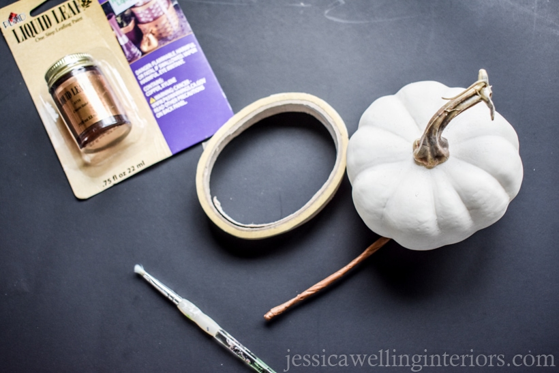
1. Given the white faux pumpkin at pixel x=446, y=172 and the roll of masking tape at pixel x=243, y=125, return the one closer to the camera.
Options: the white faux pumpkin | the roll of masking tape
the white faux pumpkin
2. What is the Euclidean distance between the roll of masking tape at pixel x=243, y=125 and the gold jar lid at pixel x=67, y=66?
Options: 206 mm | 100 mm
100 mm
3. What's the depth to the spot at x=3, y=260?
Options: 350 mm | 988 mm | 495 mm | 699 mm
350 mm
4. Less than 200 mm from the camera: is that where the glass paint jar at pixel x=87, y=102 is?
Options: Yes | No
No
